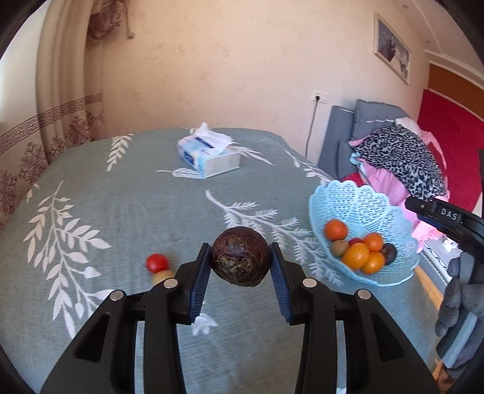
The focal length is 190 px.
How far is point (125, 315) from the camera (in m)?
0.053
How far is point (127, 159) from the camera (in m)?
0.389
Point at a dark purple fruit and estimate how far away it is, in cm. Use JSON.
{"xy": [241, 252], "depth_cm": 10.0}
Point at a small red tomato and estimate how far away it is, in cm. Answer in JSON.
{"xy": [157, 263], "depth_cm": 19.1}
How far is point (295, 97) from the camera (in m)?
1.182
